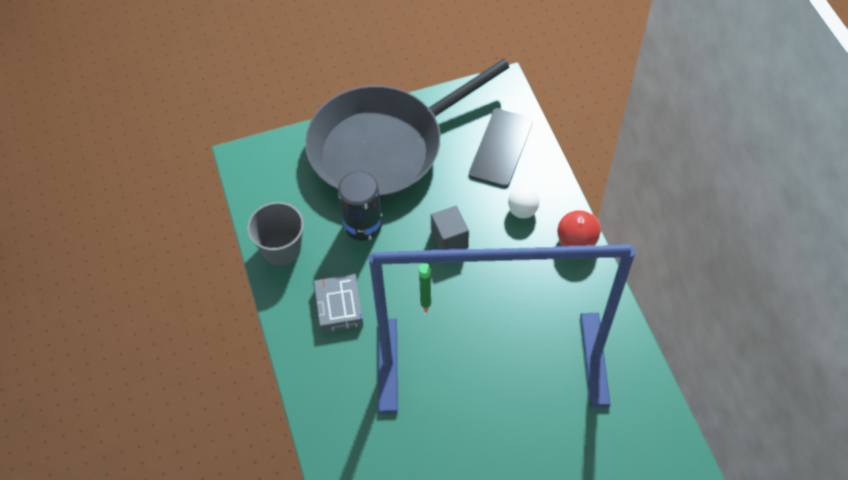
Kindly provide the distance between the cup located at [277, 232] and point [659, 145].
0.84 metres
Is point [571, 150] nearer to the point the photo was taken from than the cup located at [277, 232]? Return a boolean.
false
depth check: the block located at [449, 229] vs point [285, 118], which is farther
point [285, 118]
